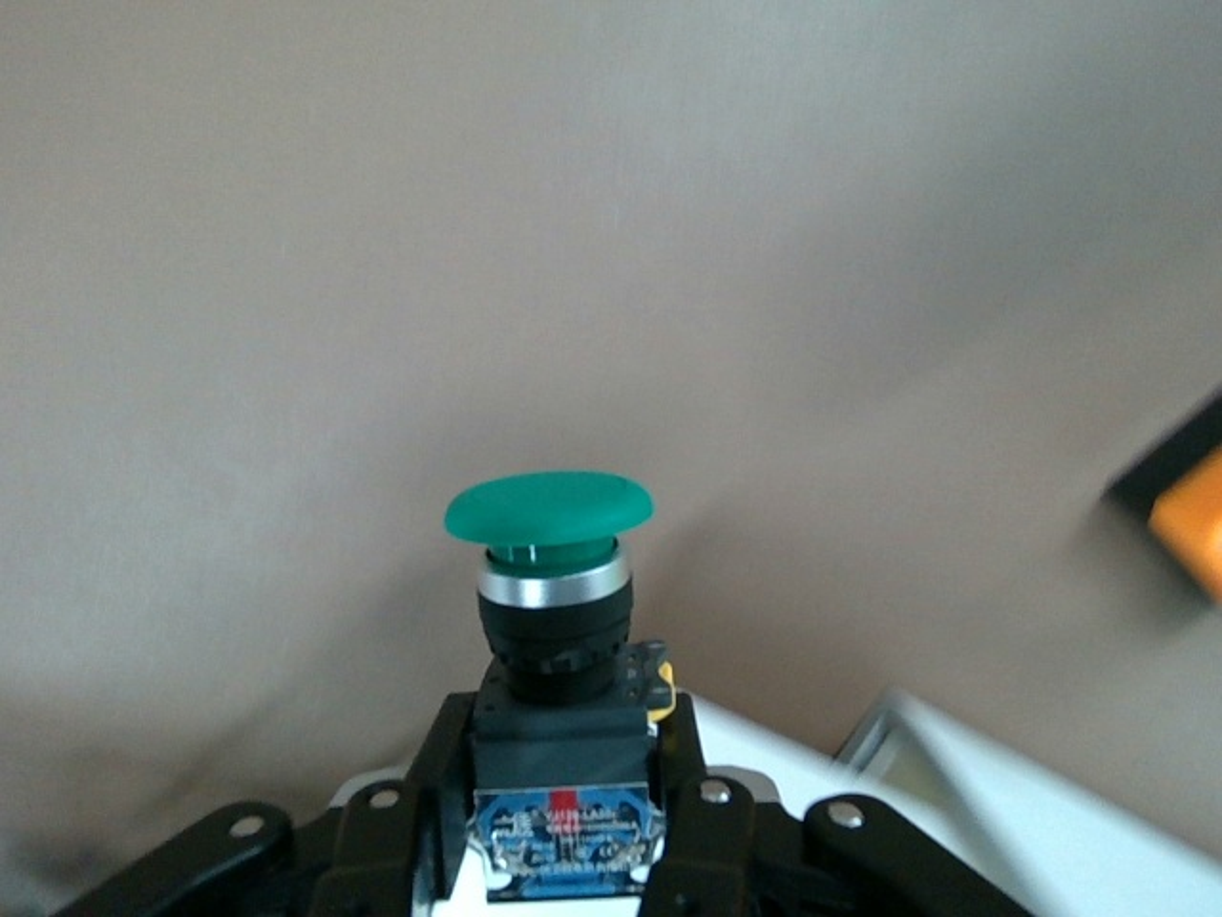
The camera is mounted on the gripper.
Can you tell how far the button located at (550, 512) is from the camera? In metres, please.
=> 0.134
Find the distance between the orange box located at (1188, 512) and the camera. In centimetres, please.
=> 30.1
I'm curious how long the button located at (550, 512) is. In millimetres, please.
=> 37
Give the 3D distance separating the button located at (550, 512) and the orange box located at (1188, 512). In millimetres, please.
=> 299
